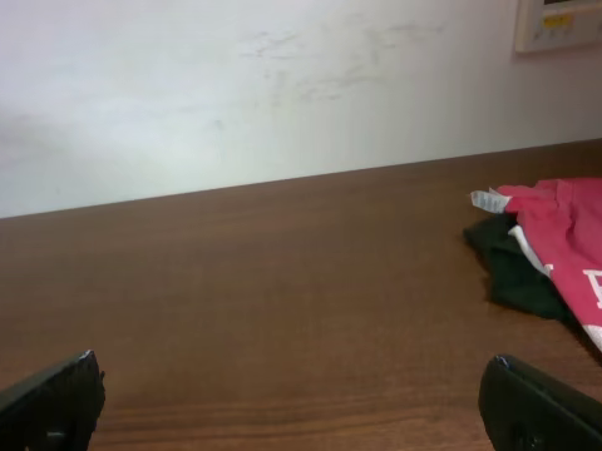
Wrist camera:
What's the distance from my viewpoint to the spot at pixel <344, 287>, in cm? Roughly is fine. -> 39 cm
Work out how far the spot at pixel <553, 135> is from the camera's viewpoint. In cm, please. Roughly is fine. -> 62 cm
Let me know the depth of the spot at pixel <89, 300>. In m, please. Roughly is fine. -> 0.42 m
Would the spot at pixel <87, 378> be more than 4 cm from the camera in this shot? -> yes
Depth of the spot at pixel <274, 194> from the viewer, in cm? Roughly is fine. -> 59 cm
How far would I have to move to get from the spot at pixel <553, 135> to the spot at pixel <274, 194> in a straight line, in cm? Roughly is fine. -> 43 cm
